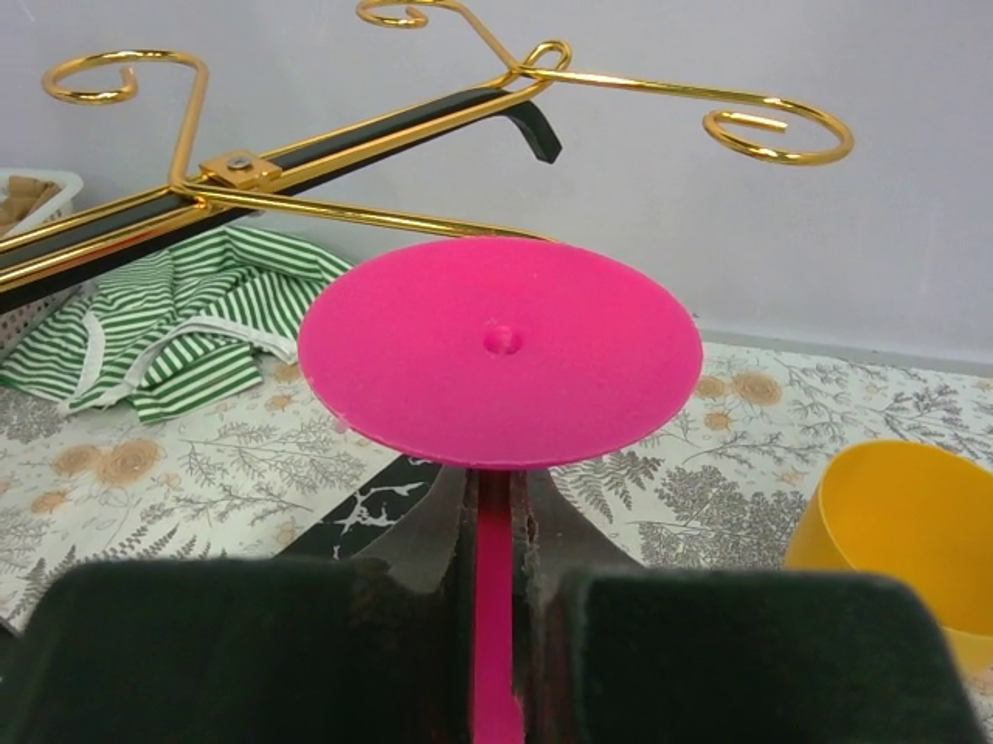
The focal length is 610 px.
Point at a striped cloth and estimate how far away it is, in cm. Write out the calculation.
Location: (166, 337)
Endpoints: (30, 392), (343, 261)
Span in the image = sqrt((343 - 30)^2 + (392 - 261)^2) = 339 px
Actual span: about 28.8 cm
Depth = focal length * actual span / span in the image = 610 * 28.8 / 339 = 51.8 cm
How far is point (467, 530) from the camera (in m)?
0.091
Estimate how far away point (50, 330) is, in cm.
55.3
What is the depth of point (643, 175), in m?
0.497
